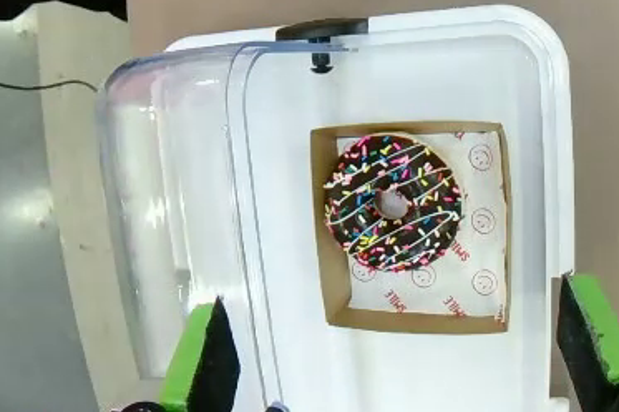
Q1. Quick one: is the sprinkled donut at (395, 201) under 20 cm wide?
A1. Yes.

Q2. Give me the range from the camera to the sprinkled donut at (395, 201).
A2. 37.9 cm.

